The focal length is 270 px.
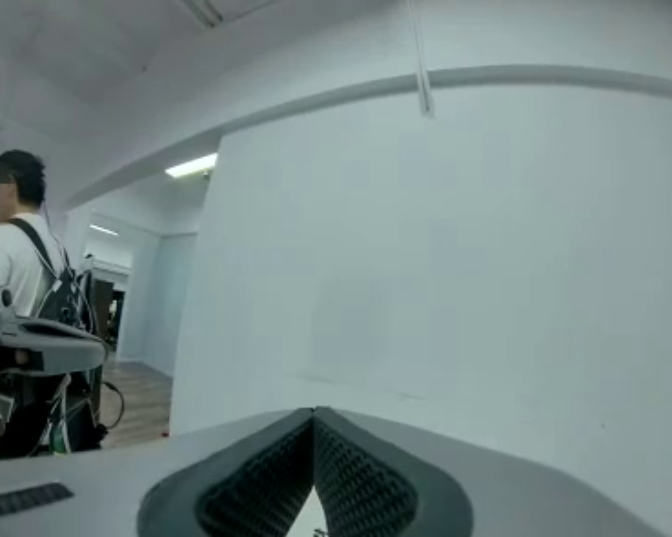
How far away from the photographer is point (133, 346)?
4.033 metres

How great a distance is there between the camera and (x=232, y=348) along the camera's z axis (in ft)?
3.214

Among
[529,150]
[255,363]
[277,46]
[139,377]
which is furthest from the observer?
[139,377]

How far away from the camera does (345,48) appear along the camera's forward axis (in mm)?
1064

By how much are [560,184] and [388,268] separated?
57.5 centimetres

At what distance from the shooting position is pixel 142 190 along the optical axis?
3.858 m

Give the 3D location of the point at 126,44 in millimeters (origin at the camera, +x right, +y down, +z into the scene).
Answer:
(-2104, -2344, 1900)

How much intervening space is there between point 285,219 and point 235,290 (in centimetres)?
33.9

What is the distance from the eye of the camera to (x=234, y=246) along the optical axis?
42.71 inches

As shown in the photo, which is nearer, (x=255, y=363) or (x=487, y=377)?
(x=487, y=377)

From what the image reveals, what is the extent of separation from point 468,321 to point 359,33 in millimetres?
1304

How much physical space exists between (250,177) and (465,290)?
958 mm

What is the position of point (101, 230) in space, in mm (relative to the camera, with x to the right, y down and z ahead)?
(-3869, -655, 3624)

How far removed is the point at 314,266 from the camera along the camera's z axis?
92.1 cm

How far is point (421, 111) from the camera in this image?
89.6 cm

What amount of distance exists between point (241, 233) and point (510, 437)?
1144 mm

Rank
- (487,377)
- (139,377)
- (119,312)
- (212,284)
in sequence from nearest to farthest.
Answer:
1. (487,377)
2. (212,284)
3. (139,377)
4. (119,312)

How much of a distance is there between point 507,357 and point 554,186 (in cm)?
50.7

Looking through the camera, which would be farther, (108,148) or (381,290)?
(108,148)

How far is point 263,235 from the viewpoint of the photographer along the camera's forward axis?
1.036 m

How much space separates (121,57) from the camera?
200.6 cm

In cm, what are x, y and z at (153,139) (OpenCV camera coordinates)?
(-123.4, -89.9, 155.5)
